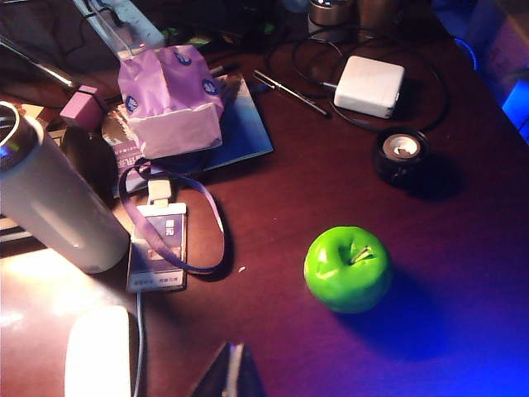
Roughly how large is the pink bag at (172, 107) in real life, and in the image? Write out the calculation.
Actual size ≈ 13.8 cm
Opposite edges: (161, 48), (182, 153)
Apparent size = √((182 - 161)² + (153 - 48)²) = 107 px
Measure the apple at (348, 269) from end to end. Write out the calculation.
Actual size ≈ 7.8 cm
Opposite edges: (314, 240), (382, 297)
Apparent size = √((382 - 314)² + (297 - 240)²) = 89 px
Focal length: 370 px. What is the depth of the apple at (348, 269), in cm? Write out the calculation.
Distance from the camera = focal length · actual size / apparent size = 370 · 7.8 / 89 = 32.4 cm
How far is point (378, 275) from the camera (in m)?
0.33
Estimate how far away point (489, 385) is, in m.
0.34
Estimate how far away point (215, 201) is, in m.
0.46
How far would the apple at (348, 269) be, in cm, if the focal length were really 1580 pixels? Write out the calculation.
Distance from the camera = focal length · actual size / apparent size = 1580 · 7.8 / 89 = 138.5 cm
